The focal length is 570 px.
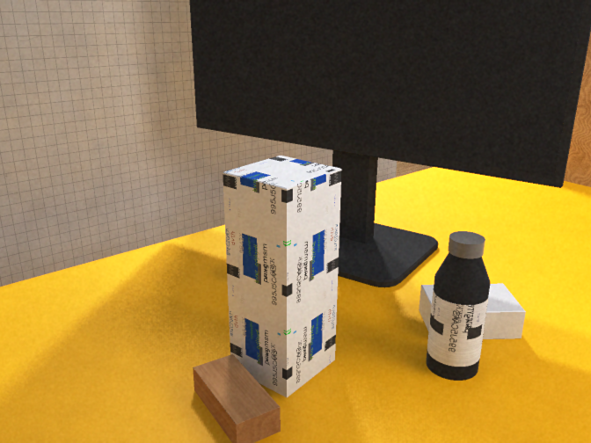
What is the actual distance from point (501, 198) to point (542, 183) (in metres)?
0.39

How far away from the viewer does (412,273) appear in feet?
2.34

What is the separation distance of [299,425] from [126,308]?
264mm

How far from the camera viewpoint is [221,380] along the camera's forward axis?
47.4 centimetres

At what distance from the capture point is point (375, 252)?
748 millimetres

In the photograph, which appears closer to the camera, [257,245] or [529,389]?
[257,245]

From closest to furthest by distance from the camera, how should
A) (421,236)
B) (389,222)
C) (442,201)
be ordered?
(421,236) < (389,222) < (442,201)

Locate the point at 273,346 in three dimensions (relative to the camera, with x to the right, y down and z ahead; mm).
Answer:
(-18, 105, 481)

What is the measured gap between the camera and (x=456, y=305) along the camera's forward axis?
0.48 m

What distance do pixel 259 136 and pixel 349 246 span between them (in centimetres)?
20.2

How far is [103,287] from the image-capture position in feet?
2.22

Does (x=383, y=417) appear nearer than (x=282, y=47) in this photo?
Yes

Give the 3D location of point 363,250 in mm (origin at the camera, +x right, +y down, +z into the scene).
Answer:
(90, 38, 756)

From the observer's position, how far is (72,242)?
94.4cm

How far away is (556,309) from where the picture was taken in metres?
0.63

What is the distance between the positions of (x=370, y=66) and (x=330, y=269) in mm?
301

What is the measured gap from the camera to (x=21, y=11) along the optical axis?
804 mm
